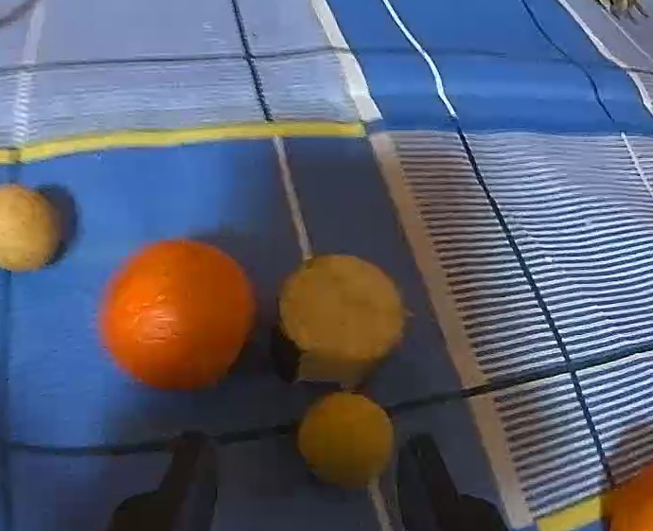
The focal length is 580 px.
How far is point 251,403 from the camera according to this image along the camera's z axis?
0.154 metres

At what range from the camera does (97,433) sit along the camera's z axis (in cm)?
13.9

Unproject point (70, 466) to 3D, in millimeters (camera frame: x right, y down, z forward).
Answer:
(-65, 51, 132)

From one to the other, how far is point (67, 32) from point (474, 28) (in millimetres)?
197

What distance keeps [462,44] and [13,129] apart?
0.205m

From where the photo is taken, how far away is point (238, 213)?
0.616 ft

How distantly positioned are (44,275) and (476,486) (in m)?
0.141

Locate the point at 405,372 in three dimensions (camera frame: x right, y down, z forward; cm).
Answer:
(2.3, 3.1, 16.9)

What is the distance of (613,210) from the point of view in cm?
22.5

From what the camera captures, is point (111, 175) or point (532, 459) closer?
point (532, 459)

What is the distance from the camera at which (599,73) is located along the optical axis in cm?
28.1

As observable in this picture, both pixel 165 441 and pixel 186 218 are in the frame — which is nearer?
pixel 165 441

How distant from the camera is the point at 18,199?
0.150 metres

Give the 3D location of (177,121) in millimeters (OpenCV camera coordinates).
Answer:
(-54, -53, 204)

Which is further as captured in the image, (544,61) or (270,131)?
(544,61)

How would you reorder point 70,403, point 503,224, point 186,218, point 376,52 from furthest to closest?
point 376,52, point 503,224, point 186,218, point 70,403

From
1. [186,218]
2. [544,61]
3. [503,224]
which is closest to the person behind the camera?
[186,218]

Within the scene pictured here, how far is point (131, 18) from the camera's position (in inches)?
9.22

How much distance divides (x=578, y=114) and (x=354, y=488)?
207mm

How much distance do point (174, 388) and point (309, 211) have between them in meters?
0.081

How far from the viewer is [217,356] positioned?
5.27 inches

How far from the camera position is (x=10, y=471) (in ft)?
0.405

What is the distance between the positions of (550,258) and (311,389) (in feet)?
0.346
